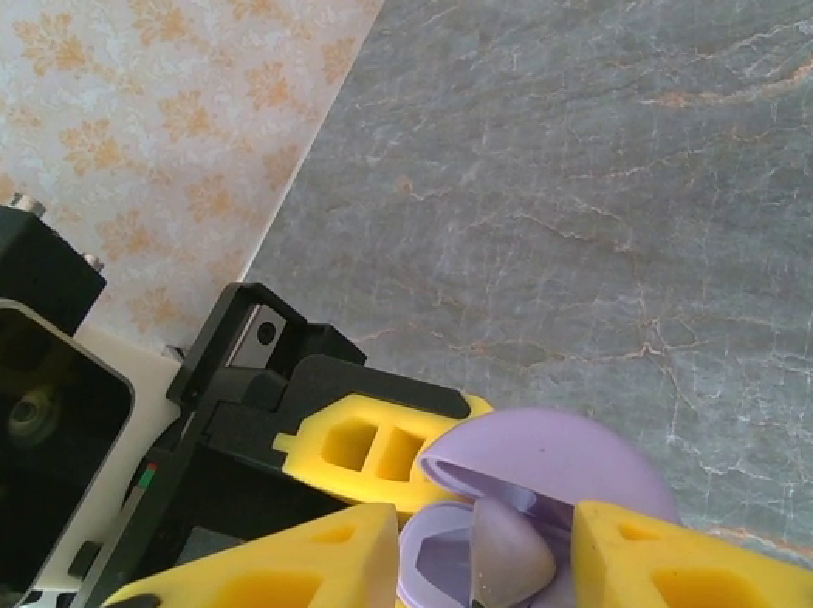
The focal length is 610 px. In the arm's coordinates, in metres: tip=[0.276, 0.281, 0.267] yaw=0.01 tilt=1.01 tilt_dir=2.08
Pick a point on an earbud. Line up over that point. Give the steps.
Earbud: at (511, 559)
Spot straight below the gripper: (512, 529)
Offset right in the image ≈ 0.000 m
Offset up in the image ≈ -0.004 m
Image right, in the arm's axes = (cos(yaw), sin(yaw)) = (cos(0.01), sin(0.01)) = (1.000, 0.010)
Image up, in the arm's axes = (-sin(yaw), cos(yaw)) = (-0.010, 1.000)
Move = offset right × image right + offset up × image up = 0.000 × (1.000, 0.010) + (-0.004) × (-0.010, 1.000) = (0.000, -0.004) m
Target = tip + move = (0.276, 0.281) + (0.000, -0.004) = (0.276, 0.277) m
Length of the move = √(0.000² + (-0.004)²) = 0.004 m
Lined up to begin with (within 0.02 m)? 0.004 < 0.02, so yes
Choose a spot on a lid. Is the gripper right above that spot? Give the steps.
Lid: at (558, 457)
Spot straight below the gripper: (512, 529)
Offset right in the image ≈ 0.010 m
Offset up in the image ≈ 0.011 m
Image right, in the arm's axes = (cos(yaw), sin(yaw)) = (cos(0.01), sin(0.01)) = (1.000, 0.010)
Image up, in the arm's axes = (-sin(yaw), cos(yaw)) = (-0.010, 1.000)
Move = offset right × image right + offset up × image up = 0.010 × (1.000, 0.010) + 0.011 × (-0.010, 1.000) = (0.010, 0.011) m
Target = tip + move = (0.276, 0.281) + (0.010, 0.011) = (0.286, 0.292) m
Length of the move = √(0.010² + 0.011²) = 0.015 m
Lined up (within 0.02 m)? 0.015 < 0.02, so yes
